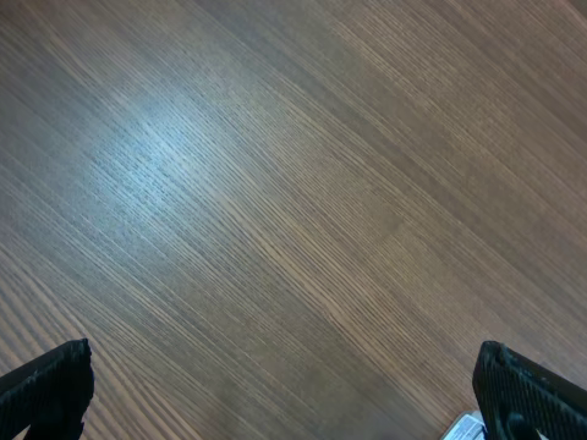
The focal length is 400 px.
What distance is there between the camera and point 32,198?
0.914 feet

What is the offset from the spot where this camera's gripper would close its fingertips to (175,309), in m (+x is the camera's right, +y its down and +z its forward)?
(-0.082, 0.031, 0.188)

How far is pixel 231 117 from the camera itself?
31.3 cm

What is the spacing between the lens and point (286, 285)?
300 millimetres

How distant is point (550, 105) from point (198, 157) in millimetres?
321

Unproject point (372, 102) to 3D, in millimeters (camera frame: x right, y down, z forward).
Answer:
(66, -100, 337)

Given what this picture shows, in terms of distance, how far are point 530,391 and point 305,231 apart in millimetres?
238

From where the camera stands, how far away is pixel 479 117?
352 mm

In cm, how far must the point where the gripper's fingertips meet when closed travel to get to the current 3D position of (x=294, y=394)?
21.4

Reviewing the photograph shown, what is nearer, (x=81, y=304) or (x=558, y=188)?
(x=81, y=304)

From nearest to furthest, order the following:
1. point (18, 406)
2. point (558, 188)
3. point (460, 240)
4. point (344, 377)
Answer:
point (18, 406)
point (344, 377)
point (460, 240)
point (558, 188)

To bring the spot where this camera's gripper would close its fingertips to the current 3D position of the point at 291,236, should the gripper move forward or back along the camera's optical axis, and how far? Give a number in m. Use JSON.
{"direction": "forward", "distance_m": 0.211}

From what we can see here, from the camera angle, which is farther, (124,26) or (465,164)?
(465,164)

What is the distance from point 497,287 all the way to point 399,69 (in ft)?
0.665

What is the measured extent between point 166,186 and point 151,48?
0.113 metres

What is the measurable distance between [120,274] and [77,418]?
206 millimetres

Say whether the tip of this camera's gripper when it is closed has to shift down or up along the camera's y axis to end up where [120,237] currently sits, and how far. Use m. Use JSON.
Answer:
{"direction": "up", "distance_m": 0.021}

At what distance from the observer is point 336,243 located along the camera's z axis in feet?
1.022

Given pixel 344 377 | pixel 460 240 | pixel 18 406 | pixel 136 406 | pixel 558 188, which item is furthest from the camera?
pixel 558 188

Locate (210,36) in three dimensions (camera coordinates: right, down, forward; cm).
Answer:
(-6.7, -15.0, 32.2)

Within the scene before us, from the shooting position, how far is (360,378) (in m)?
0.298

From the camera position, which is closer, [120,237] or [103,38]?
[120,237]

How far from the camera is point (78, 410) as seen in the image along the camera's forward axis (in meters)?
0.089

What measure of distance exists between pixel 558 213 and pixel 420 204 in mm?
130

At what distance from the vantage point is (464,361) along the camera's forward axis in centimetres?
31.4

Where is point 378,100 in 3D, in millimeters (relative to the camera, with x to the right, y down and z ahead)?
(72, -101, 338)

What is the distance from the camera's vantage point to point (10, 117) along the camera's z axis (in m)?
0.285
